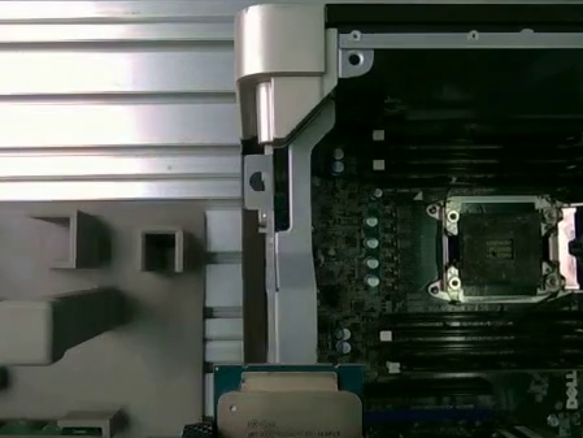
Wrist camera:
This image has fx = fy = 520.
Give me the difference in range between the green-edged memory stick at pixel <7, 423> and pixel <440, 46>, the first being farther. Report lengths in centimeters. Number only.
11.7
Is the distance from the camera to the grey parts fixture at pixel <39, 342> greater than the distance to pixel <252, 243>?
no
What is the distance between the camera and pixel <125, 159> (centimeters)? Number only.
37.6
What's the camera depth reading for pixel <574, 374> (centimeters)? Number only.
36.9
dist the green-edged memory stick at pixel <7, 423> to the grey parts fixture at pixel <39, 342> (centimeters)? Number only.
17.0
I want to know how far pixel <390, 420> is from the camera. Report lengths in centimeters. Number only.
34.8
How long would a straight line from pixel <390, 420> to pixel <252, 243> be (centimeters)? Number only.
15.2
